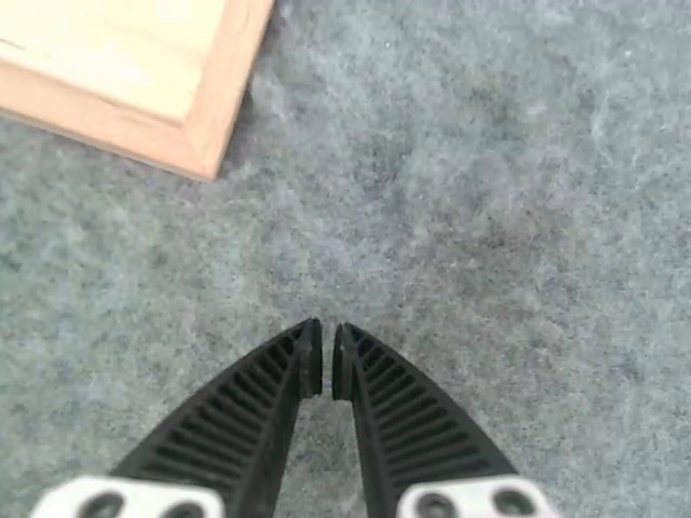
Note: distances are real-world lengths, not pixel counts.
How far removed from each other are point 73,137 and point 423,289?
10.2cm

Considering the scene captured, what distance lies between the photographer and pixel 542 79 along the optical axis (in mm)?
155

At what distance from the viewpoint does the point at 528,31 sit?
0.154 meters

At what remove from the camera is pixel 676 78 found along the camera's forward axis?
0.167 meters

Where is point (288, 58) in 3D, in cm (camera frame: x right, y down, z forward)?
(-1.4, -5.4, 13.7)

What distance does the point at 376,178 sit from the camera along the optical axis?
0.142m

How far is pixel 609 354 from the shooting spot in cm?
16.0

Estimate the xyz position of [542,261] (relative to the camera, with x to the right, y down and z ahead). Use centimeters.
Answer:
(6.4, 0.3, 15.4)

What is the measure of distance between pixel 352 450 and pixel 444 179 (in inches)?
3.24

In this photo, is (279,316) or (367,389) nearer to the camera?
(367,389)

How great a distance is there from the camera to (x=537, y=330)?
15.4cm

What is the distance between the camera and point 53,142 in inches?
4.83

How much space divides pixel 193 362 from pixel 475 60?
120 millimetres

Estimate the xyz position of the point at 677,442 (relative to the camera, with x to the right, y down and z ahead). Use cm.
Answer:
(11.4, 6.4, 16.5)

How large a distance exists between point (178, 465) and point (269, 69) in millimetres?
102

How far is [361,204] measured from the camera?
0.141 m

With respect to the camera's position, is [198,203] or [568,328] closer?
[198,203]

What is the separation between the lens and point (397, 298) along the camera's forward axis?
0.468 ft

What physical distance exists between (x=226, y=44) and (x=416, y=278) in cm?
8.3

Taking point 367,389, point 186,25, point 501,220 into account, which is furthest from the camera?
point 501,220

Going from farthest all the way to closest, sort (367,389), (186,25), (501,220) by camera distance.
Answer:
(501,220)
(186,25)
(367,389)
